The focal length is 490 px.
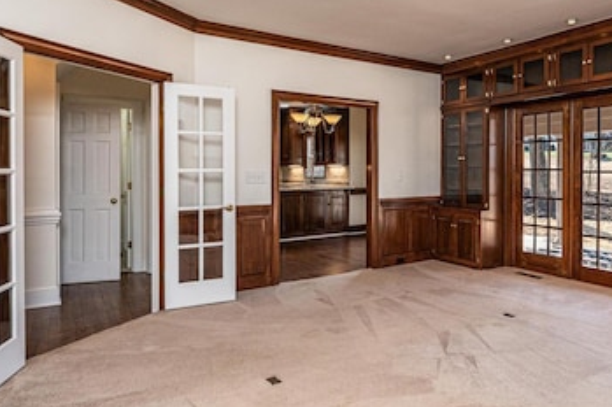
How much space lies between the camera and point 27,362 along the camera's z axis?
3.70m

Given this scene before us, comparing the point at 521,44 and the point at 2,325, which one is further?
the point at 521,44

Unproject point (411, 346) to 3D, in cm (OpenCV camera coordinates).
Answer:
(79, 104, 356)

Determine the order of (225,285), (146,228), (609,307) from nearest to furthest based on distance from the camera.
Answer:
(609,307) → (225,285) → (146,228)

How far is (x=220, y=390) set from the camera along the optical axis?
309 cm

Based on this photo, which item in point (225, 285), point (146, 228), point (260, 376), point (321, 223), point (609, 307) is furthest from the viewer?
point (321, 223)

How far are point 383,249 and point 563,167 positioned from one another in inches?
97.8

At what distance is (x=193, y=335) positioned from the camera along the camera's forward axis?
4100mm

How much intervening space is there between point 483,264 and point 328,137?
4.88m

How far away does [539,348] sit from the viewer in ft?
11.0

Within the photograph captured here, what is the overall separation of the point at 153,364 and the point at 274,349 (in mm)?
801

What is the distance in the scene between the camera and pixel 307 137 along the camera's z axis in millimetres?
9896

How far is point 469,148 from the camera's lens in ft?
20.6

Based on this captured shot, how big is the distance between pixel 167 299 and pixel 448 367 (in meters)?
2.77

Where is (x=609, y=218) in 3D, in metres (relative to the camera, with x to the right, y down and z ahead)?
(3.27, 0.17, 4.79)

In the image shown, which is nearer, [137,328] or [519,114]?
[137,328]

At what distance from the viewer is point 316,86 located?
579 cm

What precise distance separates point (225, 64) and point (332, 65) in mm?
1345

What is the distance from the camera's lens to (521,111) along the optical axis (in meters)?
5.71

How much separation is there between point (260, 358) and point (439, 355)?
1.24 m

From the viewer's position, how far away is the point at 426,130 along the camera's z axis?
262 inches

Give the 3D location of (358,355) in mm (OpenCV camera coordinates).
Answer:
(394, 1059, 3476)

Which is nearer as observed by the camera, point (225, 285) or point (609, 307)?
point (609, 307)
